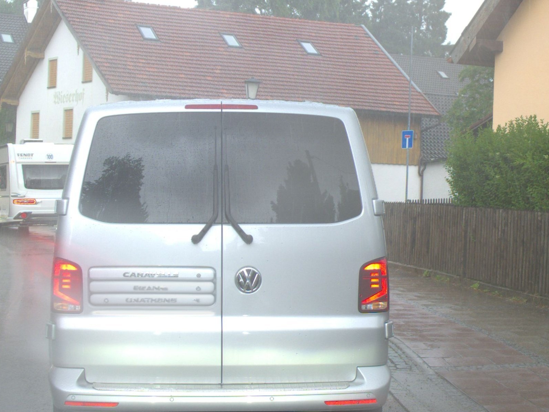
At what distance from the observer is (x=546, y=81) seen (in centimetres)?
2117

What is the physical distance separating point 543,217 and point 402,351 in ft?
28.7

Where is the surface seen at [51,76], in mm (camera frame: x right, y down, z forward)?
(-10163, -5855, 53298)

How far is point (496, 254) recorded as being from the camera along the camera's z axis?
51.4ft

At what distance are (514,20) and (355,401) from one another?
666 inches

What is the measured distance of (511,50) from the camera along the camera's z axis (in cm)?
2199

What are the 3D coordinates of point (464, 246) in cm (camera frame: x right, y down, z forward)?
(273, 57, 1693)

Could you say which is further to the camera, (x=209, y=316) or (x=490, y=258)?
(x=490, y=258)

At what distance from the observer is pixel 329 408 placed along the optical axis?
586cm

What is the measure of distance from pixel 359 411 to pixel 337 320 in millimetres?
464

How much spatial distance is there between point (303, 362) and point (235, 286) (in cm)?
51

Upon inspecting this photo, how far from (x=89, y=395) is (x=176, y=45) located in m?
44.2

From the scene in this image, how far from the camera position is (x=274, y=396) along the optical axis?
19.4 ft

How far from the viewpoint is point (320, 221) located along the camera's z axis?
587 cm

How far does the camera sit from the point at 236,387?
588cm

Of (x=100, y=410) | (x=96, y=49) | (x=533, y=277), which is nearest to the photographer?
(x=100, y=410)

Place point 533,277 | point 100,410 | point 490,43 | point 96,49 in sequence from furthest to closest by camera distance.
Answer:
point 96,49, point 490,43, point 533,277, point 100,410

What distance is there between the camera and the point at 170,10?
51.8 metres

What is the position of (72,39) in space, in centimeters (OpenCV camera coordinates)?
(-885, -723, 5127)

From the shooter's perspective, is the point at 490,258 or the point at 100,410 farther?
the point at 490,258

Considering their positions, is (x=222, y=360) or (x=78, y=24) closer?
(x=222, y=360)

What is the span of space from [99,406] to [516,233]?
10143mm

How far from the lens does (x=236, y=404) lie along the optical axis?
5.80 meters
